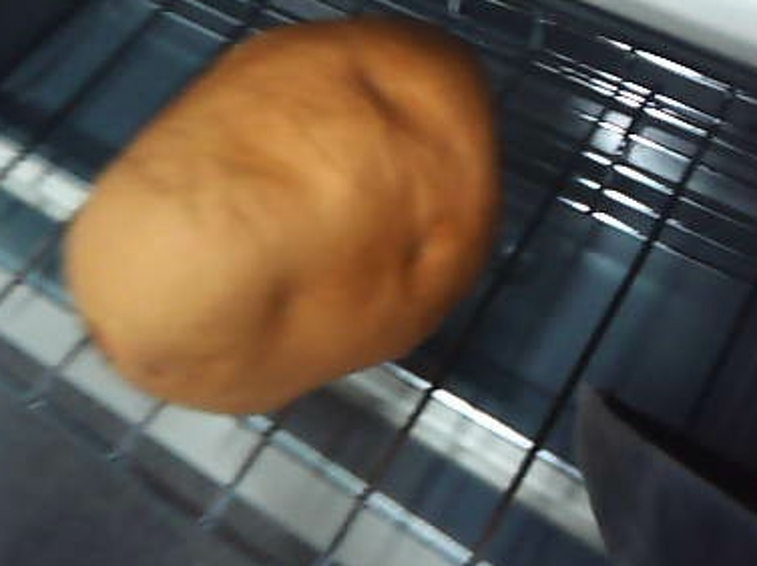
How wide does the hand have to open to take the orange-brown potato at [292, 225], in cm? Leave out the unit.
8
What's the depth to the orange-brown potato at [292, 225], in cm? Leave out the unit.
14
